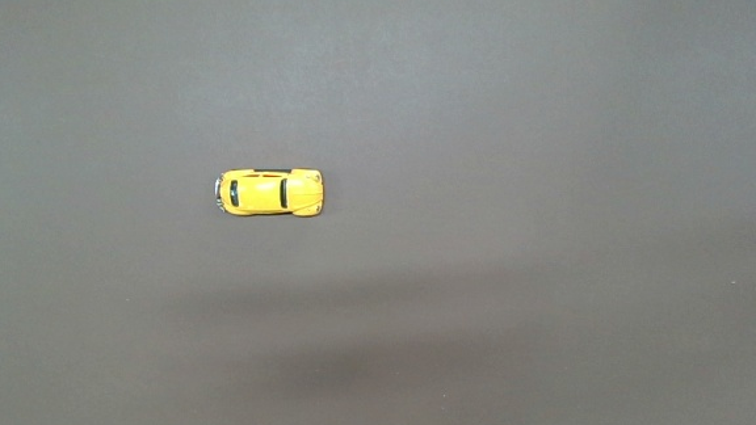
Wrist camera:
Input: To grasp the yellow beetle car, what opening width is needed? Use mm.
Output: 45
Input: Sanity check: how long is the yellow beetle car really? Use mm.
Output: 110
Input: depth from camera for the yellow beetle car
Use mm.
Output: 505
